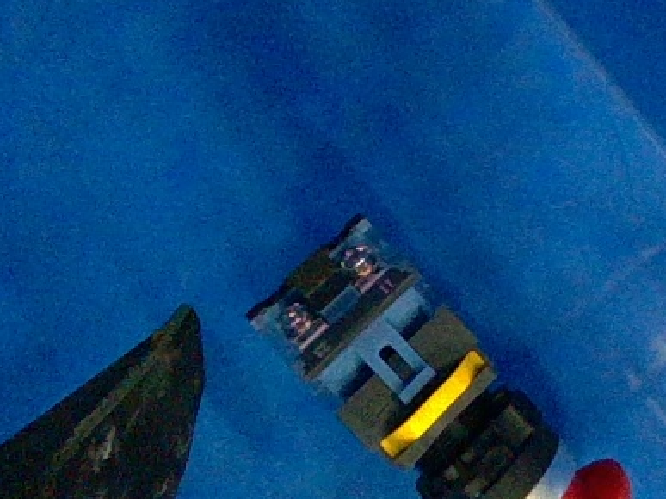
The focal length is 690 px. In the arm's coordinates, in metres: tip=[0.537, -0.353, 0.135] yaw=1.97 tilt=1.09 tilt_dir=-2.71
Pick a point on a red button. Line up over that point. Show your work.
Red button: at (444, 431)
Spot straight below the gripper: (474, 427)
Error right in the image ≈ -0.006 m
Error up in the image ≈ -0.002 m
Image right, in the arm's axes = (cos(yaw), sin(yaw)) = (cos(1.97), sin(1.97)) = (-0.389, 0.921)
Image up, in the arm's axes = (-sin(yaw), cos(yaw)) = (-0.921, -0.389)
Move = error right × image right + error up × image up = -0.006 × (-0.389, 0.921) + (-0.002) × (-0.921, -0.389) = (0.004, -0.005) m
Target = tip + move = (0.537, -0.353) + (0.004, -0.005) = (0.541, -0.358) m
Length of the move = √(0.004² + (-0.005)²) = 0.006 m
Lined up to begin with (within 0.02 m)? 0.006 < 0.02, so yes
